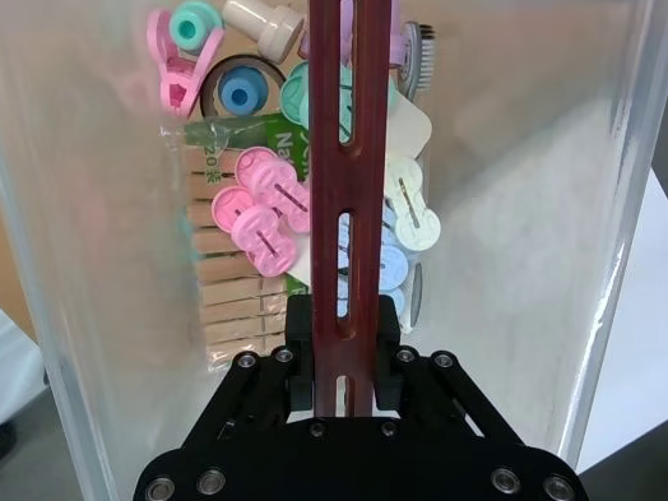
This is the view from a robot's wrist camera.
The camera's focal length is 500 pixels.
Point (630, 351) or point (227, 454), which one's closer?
Going with point (227, 454).

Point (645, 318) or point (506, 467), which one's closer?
Going with point (506, 467).

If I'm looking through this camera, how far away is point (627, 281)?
Depth: 45.9 centimetres.

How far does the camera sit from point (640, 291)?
It's 46.3 centimetres away.

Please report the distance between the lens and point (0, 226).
Depth: 41.2 centimetres.

